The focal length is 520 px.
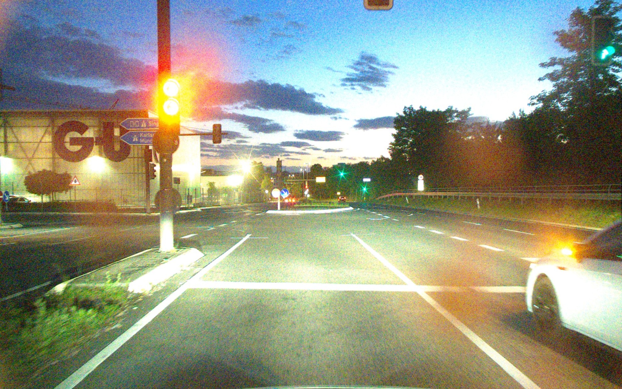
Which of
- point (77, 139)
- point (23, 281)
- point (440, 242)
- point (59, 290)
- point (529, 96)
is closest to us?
point (59, 290)

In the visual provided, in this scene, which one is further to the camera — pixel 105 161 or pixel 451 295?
pixel 105 161

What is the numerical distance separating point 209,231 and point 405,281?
12.4 m

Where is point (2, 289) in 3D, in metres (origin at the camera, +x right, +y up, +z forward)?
(-4.97, -1.48, 8.29)

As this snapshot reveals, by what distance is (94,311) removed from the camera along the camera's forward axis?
622 centimetres

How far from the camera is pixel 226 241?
1561cm

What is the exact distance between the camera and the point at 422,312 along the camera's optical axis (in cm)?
662

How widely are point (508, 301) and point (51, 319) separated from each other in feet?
19.1

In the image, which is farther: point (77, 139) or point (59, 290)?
point (77, 139)

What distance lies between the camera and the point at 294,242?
15.5 m

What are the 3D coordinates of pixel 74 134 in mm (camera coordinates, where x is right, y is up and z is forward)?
(-30652, 6918, 66298)

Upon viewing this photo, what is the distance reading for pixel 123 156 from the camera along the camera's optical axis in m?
66.1

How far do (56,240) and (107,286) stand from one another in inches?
486

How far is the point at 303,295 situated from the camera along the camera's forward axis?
301 inches

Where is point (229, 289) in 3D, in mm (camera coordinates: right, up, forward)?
(-1326, -1424, 7977)

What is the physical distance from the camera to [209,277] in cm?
898

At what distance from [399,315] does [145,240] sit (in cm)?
1245

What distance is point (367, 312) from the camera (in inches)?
262

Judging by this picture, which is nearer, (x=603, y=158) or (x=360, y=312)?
(x=360, y=312)

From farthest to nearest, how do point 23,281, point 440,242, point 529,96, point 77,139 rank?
point 77,139 > point 529,96 > point 440,242 > point 23,281

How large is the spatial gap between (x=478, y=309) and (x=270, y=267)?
176 inches

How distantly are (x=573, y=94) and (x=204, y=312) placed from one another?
33286 millimetres

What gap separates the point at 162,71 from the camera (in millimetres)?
11350
